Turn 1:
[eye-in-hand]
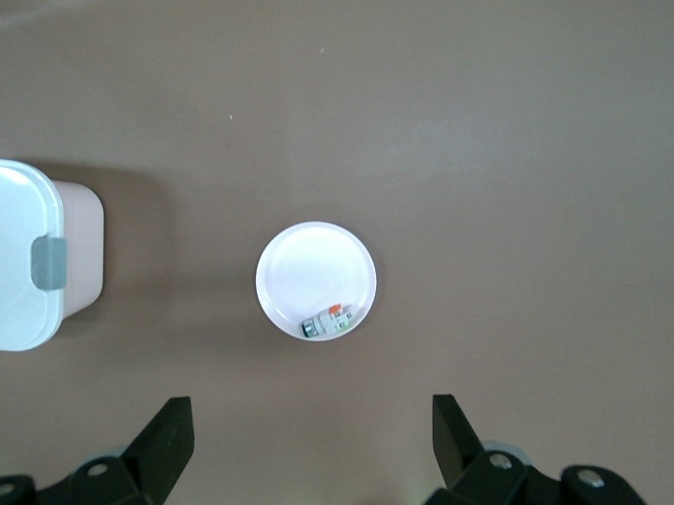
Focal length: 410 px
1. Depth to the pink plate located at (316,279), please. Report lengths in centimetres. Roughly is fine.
63
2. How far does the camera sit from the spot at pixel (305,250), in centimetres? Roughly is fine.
63
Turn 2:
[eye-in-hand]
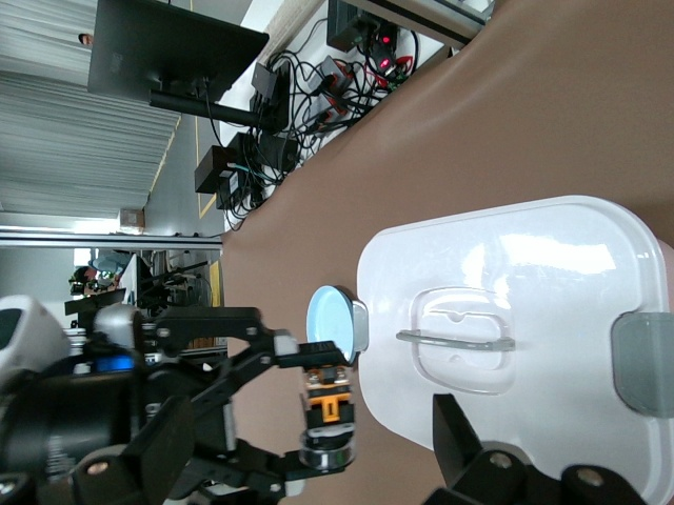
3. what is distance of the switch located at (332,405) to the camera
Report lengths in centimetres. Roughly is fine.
24
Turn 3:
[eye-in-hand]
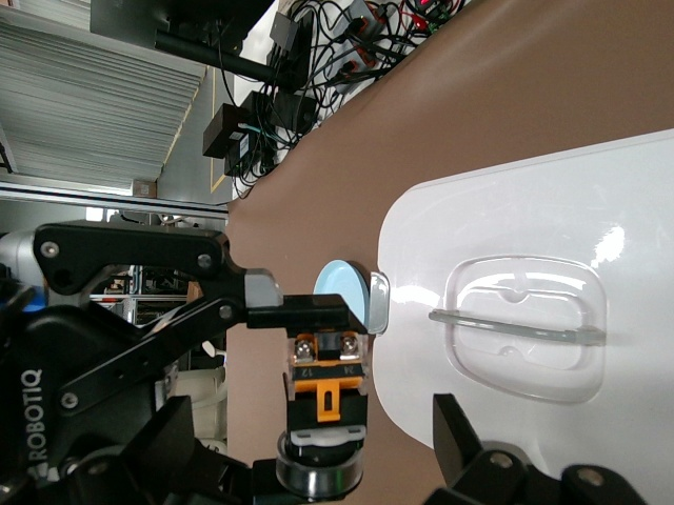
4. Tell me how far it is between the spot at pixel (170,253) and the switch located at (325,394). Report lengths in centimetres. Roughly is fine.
8
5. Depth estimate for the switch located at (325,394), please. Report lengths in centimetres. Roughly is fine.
16
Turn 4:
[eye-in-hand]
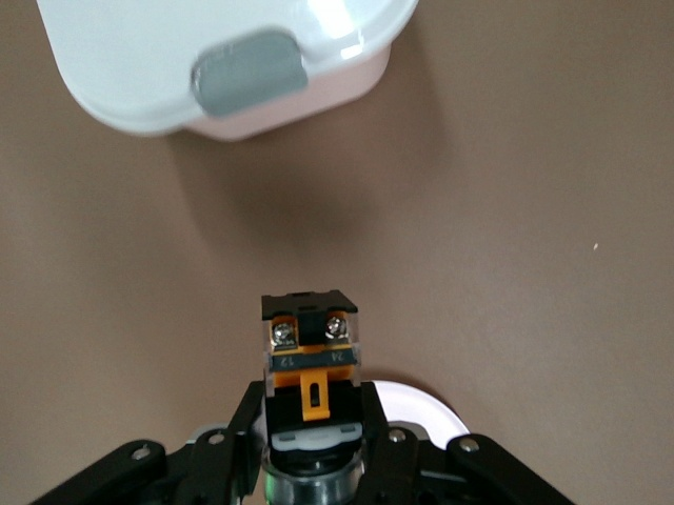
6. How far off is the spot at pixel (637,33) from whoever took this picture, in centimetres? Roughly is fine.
34
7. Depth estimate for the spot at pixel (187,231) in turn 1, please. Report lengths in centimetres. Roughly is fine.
64
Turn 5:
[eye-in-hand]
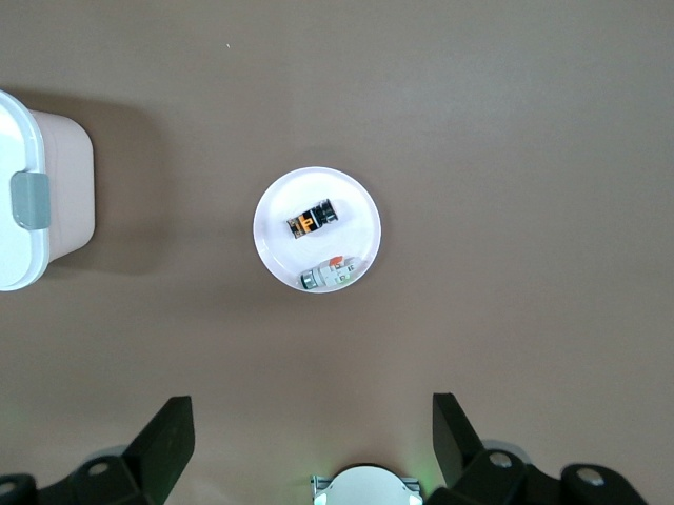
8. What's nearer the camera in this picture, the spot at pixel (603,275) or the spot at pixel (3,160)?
spot at pixel (3,160)
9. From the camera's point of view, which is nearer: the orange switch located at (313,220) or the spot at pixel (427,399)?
orange switch located at (313,220)
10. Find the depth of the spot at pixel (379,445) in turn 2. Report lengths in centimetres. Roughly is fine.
71
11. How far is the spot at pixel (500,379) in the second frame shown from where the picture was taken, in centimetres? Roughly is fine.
35
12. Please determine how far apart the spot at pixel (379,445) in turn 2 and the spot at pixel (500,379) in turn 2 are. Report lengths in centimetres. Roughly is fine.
43
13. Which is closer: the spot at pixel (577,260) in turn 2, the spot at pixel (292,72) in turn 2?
spot at pixel (577,260) in turn 2
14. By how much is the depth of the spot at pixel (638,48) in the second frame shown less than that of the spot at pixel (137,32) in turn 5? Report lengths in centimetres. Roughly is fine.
15
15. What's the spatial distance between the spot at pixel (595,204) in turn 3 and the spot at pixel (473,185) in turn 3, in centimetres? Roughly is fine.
10
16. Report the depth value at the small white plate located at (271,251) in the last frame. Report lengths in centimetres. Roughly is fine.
60
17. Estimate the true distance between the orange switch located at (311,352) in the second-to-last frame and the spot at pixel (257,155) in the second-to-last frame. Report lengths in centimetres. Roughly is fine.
29
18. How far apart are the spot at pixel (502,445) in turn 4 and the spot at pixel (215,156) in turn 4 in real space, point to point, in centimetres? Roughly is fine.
38
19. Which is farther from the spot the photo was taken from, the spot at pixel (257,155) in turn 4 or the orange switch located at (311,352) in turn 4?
spot at pixel (257,155) in turn 4
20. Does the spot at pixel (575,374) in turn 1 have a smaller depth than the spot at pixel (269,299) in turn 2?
Yep.
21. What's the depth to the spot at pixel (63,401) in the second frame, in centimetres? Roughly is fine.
19
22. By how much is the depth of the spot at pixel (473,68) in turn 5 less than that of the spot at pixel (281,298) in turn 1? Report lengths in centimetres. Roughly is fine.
10
